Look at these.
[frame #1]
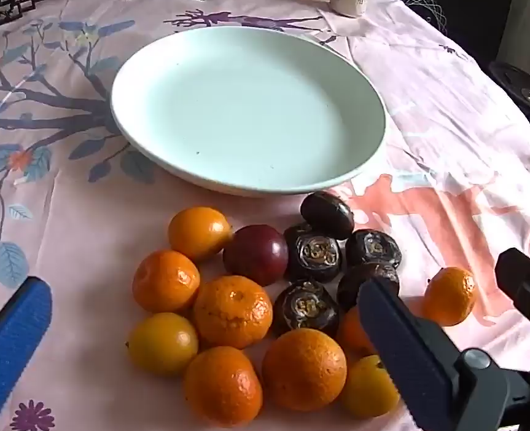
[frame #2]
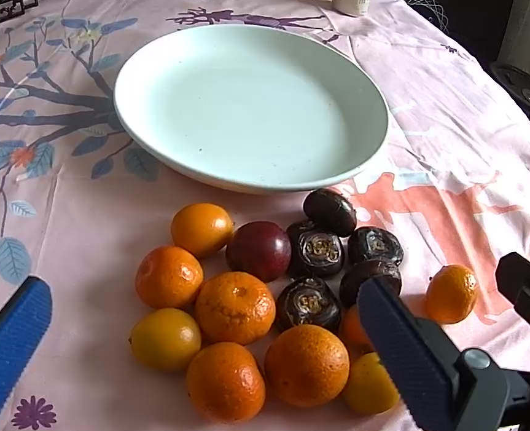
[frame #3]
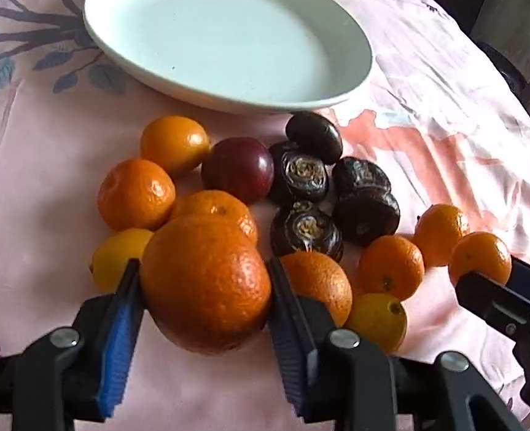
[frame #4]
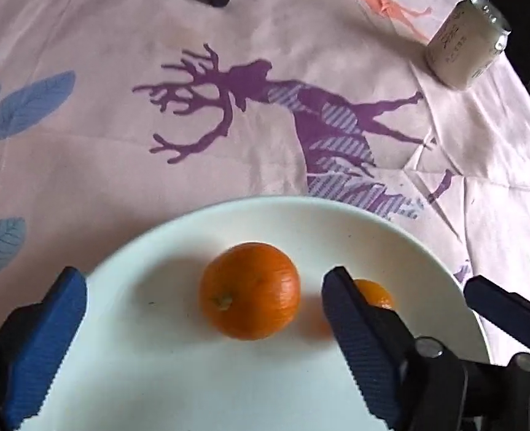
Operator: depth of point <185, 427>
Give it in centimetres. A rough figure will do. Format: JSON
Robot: {"answer_cm": 16}
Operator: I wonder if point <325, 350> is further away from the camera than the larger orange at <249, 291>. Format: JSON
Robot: {"answer": true}
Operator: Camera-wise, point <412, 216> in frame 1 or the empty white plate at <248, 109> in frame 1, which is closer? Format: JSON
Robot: {"answer": "point <412, 216> in frame 1"}
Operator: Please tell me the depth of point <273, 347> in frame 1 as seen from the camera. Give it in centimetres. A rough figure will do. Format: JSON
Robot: {"answer_cm": 20}
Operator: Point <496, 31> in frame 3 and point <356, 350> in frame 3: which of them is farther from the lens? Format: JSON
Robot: {"answer": "point <496, 31> in frame 3"}
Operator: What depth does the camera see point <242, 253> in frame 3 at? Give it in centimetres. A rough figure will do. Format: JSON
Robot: {"answer_cm": 10}
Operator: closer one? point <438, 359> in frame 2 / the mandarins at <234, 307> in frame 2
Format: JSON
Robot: {"answer": "point <438, 359> in frame 2"}
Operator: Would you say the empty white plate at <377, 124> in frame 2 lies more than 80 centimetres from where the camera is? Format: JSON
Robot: {"answer": false}
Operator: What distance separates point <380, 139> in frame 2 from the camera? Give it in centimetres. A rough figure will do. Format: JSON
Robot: {"answer_cm": 31}
